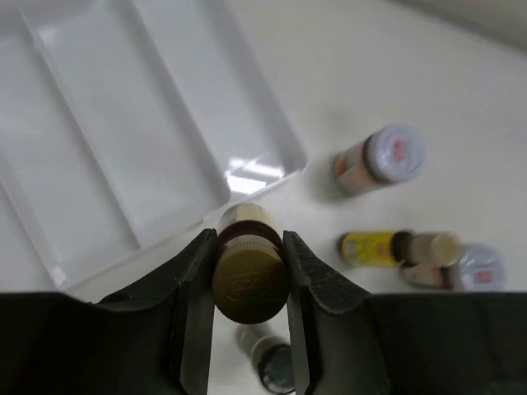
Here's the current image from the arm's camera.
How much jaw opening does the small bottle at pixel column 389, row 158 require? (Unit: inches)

2

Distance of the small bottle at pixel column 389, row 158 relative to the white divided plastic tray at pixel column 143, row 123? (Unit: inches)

10

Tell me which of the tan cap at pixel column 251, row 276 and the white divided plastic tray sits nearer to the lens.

tan cap

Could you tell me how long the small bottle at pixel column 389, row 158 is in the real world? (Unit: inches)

4

